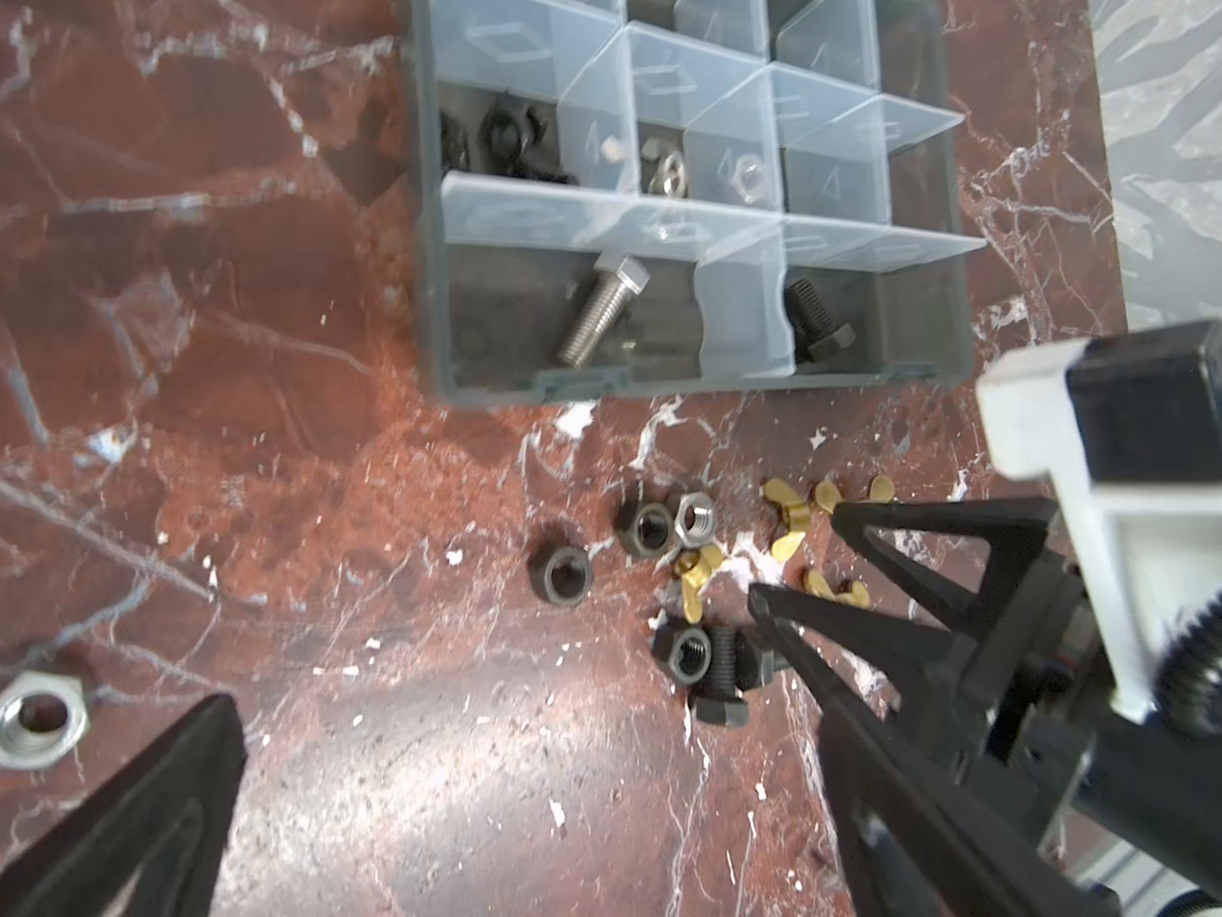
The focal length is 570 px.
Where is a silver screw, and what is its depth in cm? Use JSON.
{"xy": [621, 271], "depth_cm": 24.3}
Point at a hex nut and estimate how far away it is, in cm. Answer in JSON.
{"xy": [683, 639], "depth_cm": 26.1}
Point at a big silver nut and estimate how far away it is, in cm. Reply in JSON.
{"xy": [22, 741], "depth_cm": 16.8}
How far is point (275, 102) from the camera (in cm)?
21.4
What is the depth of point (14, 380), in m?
0.18
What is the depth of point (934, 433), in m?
0.37
